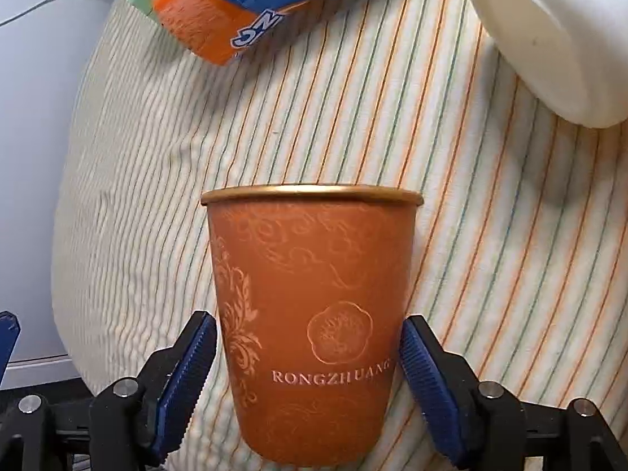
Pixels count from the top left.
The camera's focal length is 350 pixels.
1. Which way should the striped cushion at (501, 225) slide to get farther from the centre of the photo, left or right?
Right
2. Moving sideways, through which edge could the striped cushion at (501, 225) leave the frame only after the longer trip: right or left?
Left
